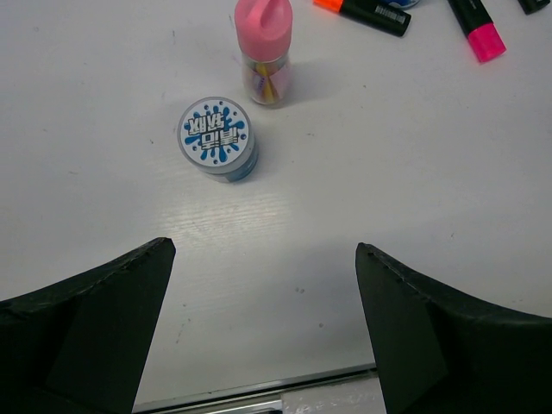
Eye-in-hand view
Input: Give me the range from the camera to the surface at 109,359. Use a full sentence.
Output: The surface at 109,359 appears at a camera distance of 0.096 meters.
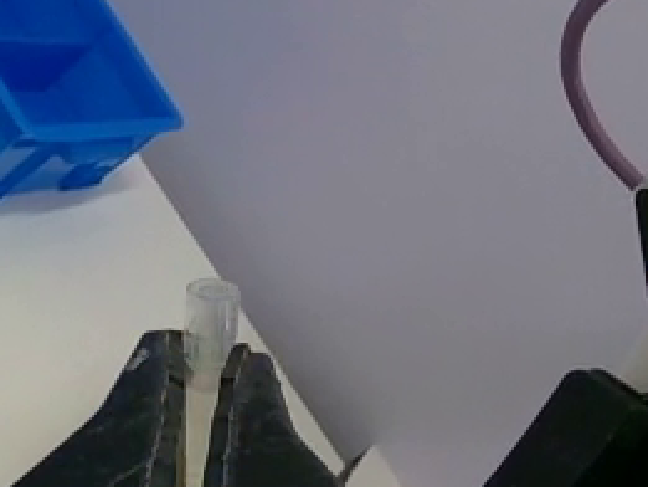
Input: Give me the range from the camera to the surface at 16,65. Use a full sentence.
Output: The surface at 16,65 appears at a camera distance of 0.653 meters.
